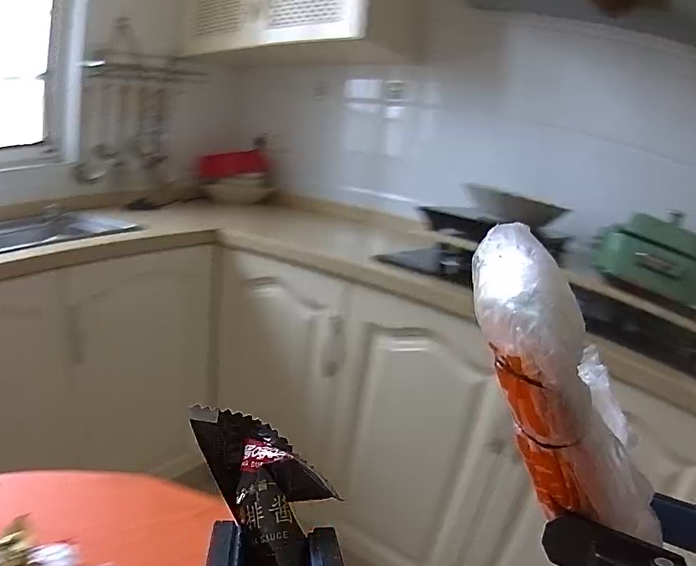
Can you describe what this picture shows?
It shows a kitchen with cream cabinets, a sink and a stove, while in the foreground grippers hold a black sauce packet and an orange-and-clear plastic-wrapped item near a round orange surface.
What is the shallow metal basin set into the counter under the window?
It is a kitchen sink.
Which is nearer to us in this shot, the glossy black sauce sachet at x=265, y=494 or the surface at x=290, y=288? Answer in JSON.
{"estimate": "glossy black sauce sachet at x=265, y=494"}
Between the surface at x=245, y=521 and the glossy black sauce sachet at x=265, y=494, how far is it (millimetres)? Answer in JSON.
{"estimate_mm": 8}
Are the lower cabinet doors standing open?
No, the lower cabinet doors are closed.
